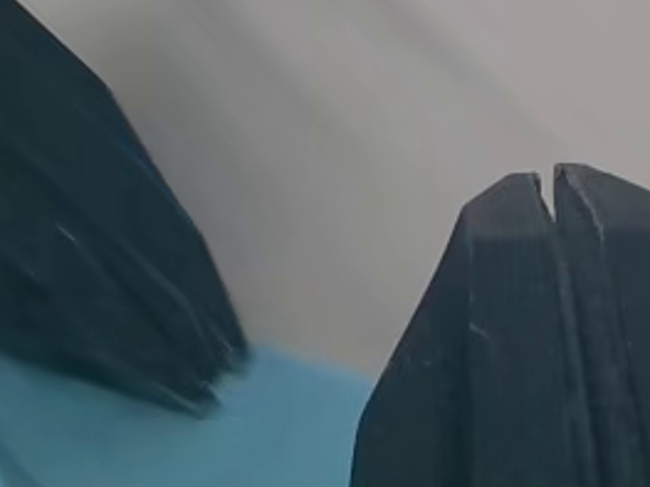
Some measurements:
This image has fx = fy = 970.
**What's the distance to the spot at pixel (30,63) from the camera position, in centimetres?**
12.1

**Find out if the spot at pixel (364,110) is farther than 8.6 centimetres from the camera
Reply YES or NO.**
YES

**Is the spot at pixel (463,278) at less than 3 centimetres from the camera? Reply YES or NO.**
NO

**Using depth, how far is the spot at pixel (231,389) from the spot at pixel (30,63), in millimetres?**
47

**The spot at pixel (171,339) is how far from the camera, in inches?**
4.7

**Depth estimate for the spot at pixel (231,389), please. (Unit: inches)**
5.1

